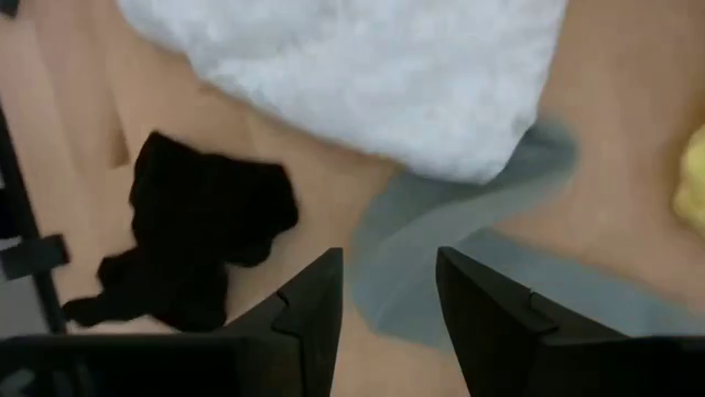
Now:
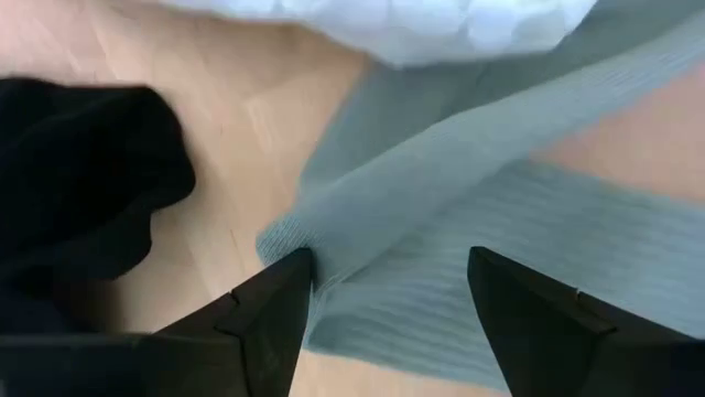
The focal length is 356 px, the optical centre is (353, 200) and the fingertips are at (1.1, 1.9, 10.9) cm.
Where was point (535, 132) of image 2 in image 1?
[494, 215]
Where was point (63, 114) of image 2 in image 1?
[236, 175]
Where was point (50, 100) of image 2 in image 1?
[228, 166]
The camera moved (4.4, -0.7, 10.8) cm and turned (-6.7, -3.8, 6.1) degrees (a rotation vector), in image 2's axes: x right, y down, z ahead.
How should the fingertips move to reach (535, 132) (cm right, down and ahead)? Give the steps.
In image 1: (494, 215)
Lens distortion: small, but the shift is too small to rely on once the turn is undone
Depth ≈ 10.9 cm
Right of the camera = (x - centre x) × depth / focal length = (535 - 353) × 10.9 / 356 = 5.6 cm
Down from the camera = (y - centre y) × depth / focal length = (132 - 200) × 10.9 / 356 = -2.1 cm
Offset = (right, down, depth) - fingertips = (5.6, -2.1, 10.9) - (1.1, 1.9, 10.9) = (4.5, -4.0, 0.0) cm
Between the fingers? no
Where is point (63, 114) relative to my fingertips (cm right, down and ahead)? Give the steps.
In image 1: (236, 175)
Lens distortion: small
Without the rotation = (236, 175) rotated by (6.7, 3.8, -6.1) degrees = (256, 145)
Disparity in x = 256 - 63 = 193 px
Pixels from centre = 256 - 353 = -97 px
Depth = (focal length × move right - pixels from centre × move ahead) / disparity = (356 × 4.4 - (-97) × 10.8) / 193 = (1566.4 - (-1047.6)) / 193 = 2614 / 193 = 13.5 cm
Right of the camera ≈ -11.1 cm
Down from the camera ≈ -3.4 cm
Offset = (right, down, depth) - fingertips = (-11.1, -3.4, 13.5) - (1.1, 1.9, 10.9) = (-12.2, -5.3, 2.6) cm
Between the fingers? no
